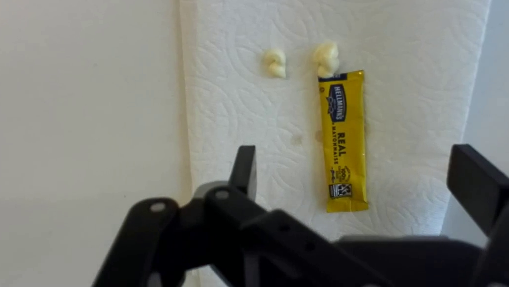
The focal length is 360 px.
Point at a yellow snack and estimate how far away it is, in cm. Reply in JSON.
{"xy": [344, 143], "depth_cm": 24.1}
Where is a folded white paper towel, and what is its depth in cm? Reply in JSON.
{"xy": [245, 6], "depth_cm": 21.8}
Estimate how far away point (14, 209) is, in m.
0.283
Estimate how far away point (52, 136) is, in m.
0.260
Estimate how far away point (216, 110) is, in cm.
24.2
